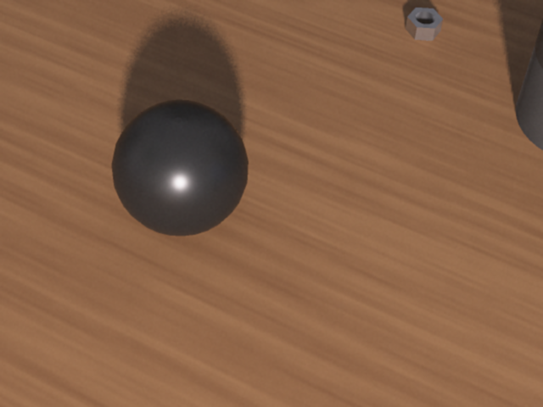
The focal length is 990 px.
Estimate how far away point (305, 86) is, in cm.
48.8
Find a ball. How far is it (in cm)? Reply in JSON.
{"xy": [180, 168], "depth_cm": 38.4}
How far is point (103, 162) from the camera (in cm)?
45.1
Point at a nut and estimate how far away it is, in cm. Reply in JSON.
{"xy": [423, 24], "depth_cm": 50.9}
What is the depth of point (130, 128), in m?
0.398
